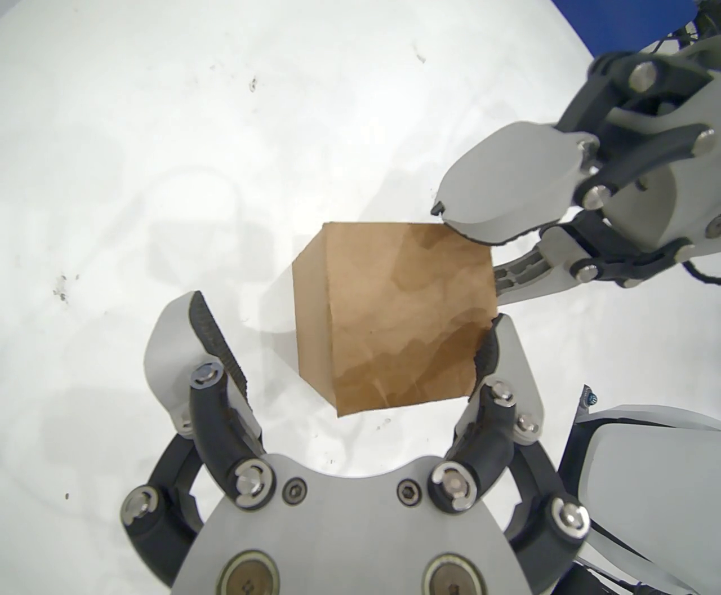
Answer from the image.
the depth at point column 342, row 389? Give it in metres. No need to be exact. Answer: 0.11m from the camera.
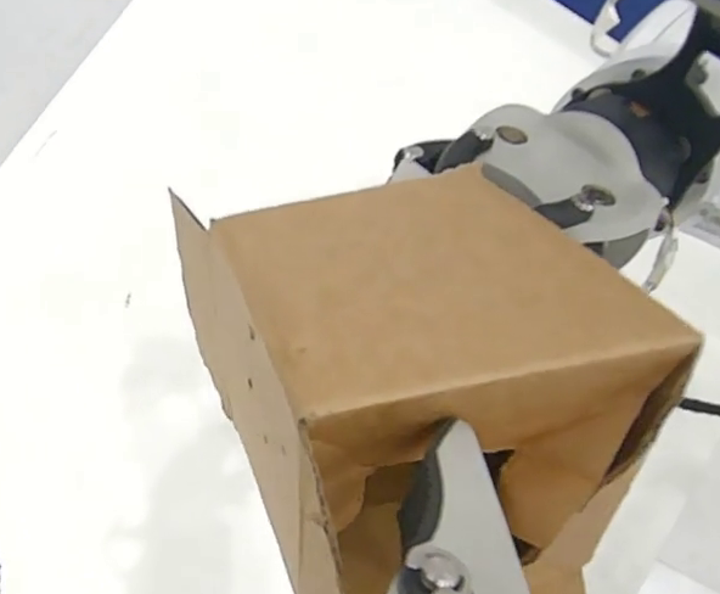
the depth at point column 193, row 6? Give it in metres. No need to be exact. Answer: 0.52m from the camera.
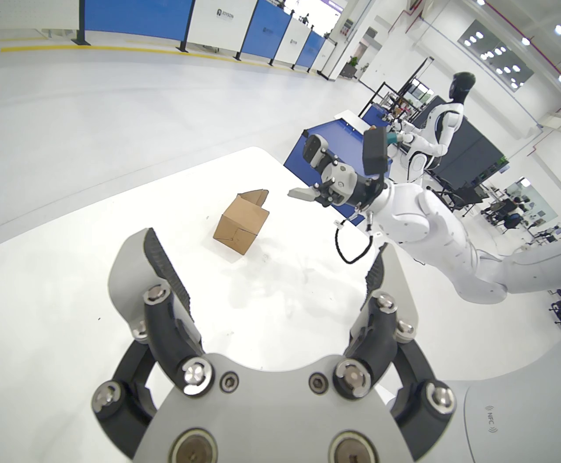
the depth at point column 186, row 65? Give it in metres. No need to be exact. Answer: 2.77m from the camera.
